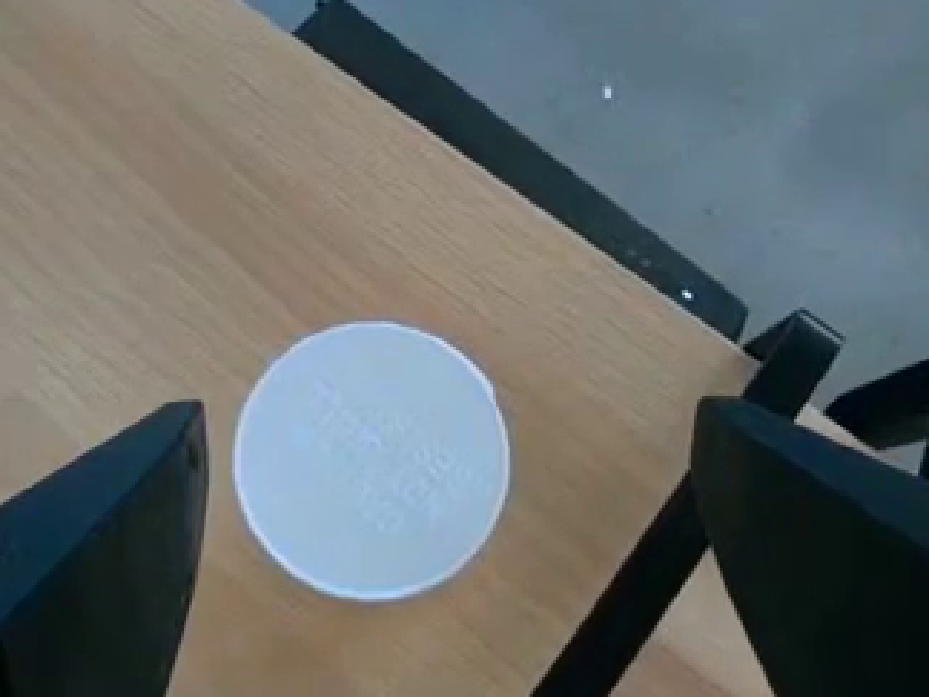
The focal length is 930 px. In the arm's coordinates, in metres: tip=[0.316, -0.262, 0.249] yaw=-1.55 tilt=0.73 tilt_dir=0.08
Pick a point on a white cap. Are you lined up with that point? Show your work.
White cap: pixel (374, 448)
Going straight down, the gripper lands at: (457, 486)
Error right in the image ≈ -0.013 m
Error up in the image ≈ 0.005 m
Image right, in the arm's axes = (cos(yaw), sin(yaw)) = (cos(-1.55), sin(-1.55)) = (0.021, -1.000)
Image up, in the arm's axes = (-sin(yaw), cos(yaw)) = (1.000, 0.021)
Move = error right × image right + error up × image up = -0.013 × (0.021, -1.000) + 0.005 × (1.000, 0.021) = (0.005, 0.013) m
Goal = tip + move = (0.316, -0.262) + (0.005, 0.013) = (0.321, -0.249) m
Distance to move = √(0.005² + 0.013²) = 0.014 m
Lined up (within 0.02 m)? 0.014 < 0.02, so yes
